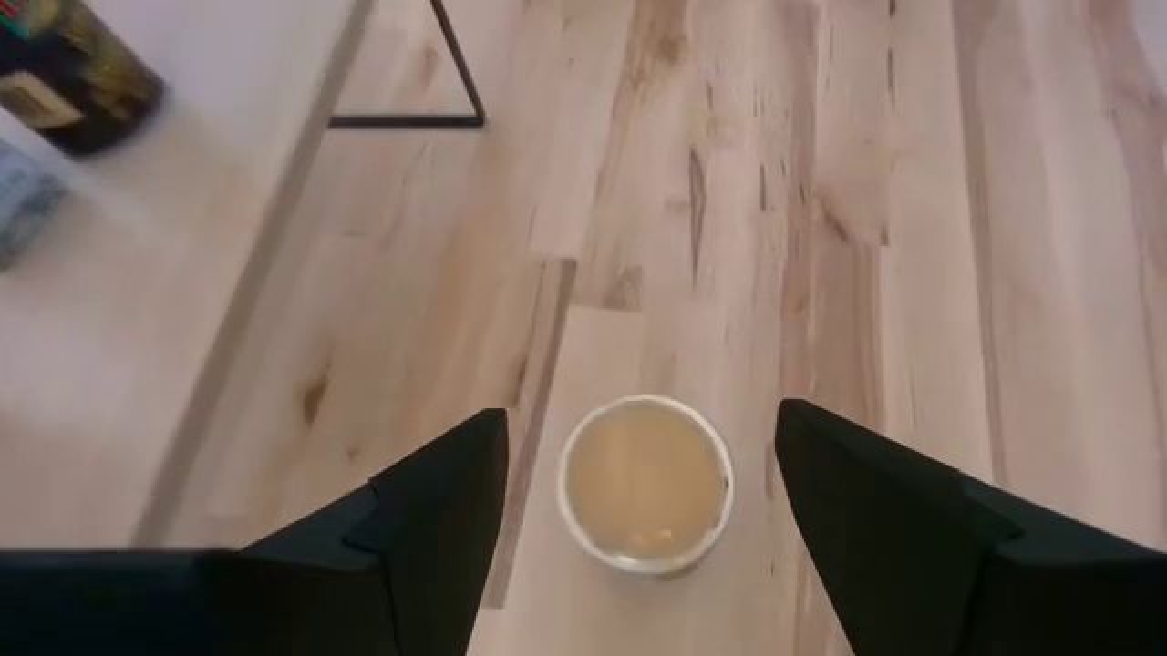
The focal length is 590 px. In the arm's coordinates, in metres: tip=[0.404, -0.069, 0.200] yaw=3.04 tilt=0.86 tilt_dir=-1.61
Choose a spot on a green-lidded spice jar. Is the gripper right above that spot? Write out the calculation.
Green-lidded spice jar: pixel (79, 84)
Where the gripper would land: (641, 529)
Offset right in the image ≈ -0.194 m
Offset up in the image ≈ 0.144 m
Image right, in the arm's axes = (cos(yaw), sin(yaw)) = (cos(3.04), sin(3.04)) = (-0.995, 0.101)
Image up, in the arm's axes = (-sin(yaw), cos(yaw)) = (-0.101, -0.995)
Move = offset right · image right + offset up · image up = -0.194 · (-0.995, 0.101) + 0.144 · (-0.101, -0.995) = (0.178, -0.163) m
Target = tip + move = (0.404, -0.069) + (0.178, -0.163) = (0.582, -0.232) m
Length of the move = √(0.178² + (-0.163)²) = 0.241 m
Lined up (within 0.02 m)? 0.241 ≥ 0.02, so no
